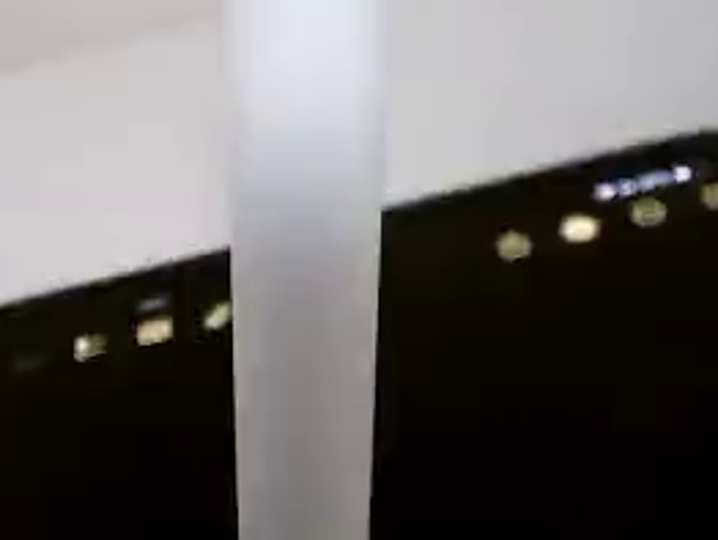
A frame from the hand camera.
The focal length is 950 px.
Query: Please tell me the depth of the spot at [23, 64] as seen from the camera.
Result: ~31.4 cm.
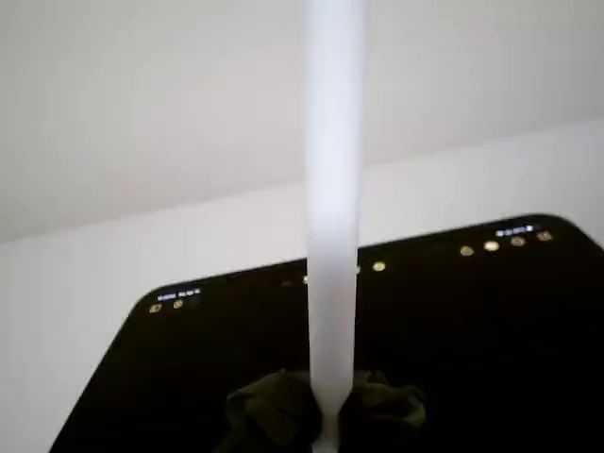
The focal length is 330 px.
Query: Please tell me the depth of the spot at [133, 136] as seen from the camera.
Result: ~32.8 cm.
